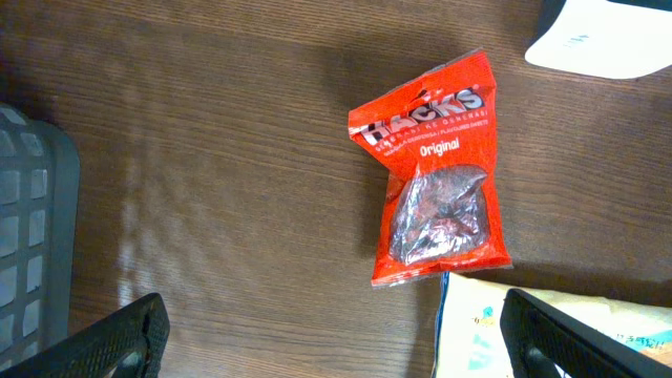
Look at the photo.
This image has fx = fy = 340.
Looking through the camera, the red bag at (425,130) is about 224 millimetres away.
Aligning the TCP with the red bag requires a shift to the right.
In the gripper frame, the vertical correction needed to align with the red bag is 8 millimetres up.
